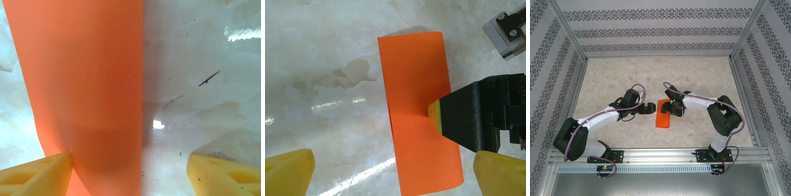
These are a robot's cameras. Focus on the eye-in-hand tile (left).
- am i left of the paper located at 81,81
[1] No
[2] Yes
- 1
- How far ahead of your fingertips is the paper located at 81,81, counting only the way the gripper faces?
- 1.3 centimetres.
